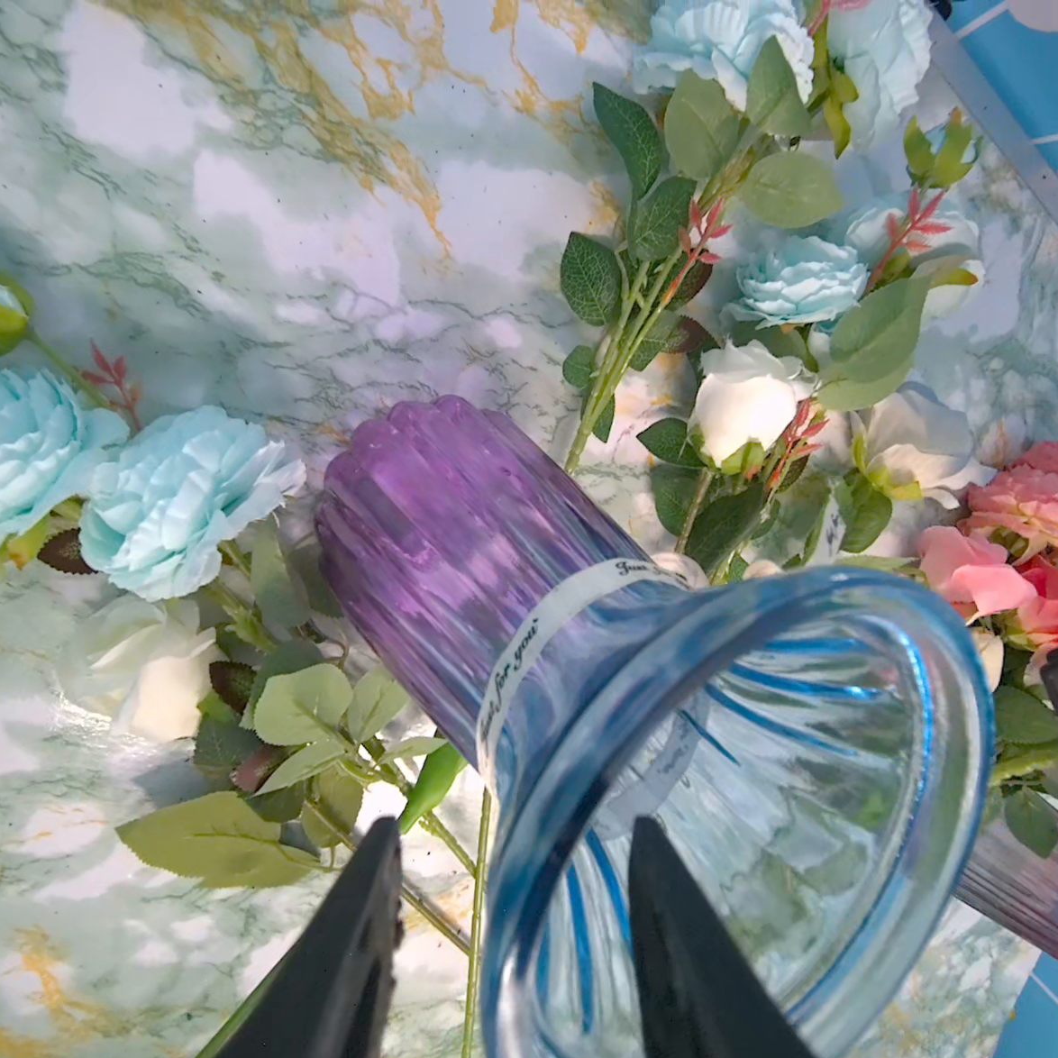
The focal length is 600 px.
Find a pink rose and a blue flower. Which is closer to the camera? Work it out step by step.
Pink rose: pixel (1029, 501), depth ≈ 41.5 cm
Blue flower: pixel (200, 475), depth ≈ 20.3 cm
Comparison: 20.3 < 41.5
Answer: blue flower
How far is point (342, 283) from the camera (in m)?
0.26
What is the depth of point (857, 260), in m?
0.30
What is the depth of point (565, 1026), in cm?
9.9
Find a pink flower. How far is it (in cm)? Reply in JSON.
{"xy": [963, 565], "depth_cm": 40.6}
